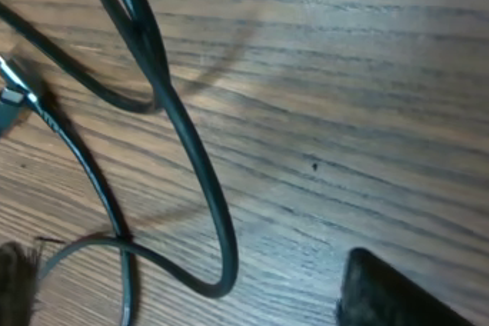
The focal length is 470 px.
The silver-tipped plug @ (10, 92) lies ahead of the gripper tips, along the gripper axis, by 11 cm.
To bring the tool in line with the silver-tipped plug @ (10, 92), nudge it left.
